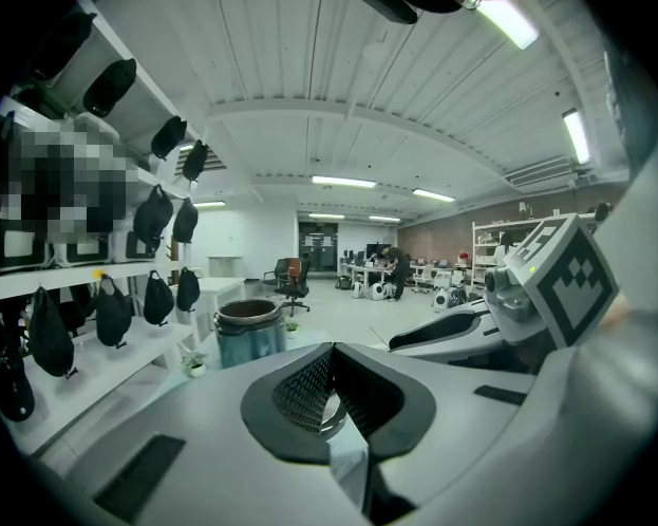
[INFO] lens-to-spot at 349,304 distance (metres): 3.5
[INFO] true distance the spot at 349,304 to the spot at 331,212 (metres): 3.2
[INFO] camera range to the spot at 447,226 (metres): 4.2
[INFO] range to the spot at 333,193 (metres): 4.4
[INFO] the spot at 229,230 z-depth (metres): 4.3
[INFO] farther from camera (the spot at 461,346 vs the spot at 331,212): spot at 331,212
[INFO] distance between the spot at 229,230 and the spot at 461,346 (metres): 5.3
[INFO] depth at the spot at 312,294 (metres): 4.3
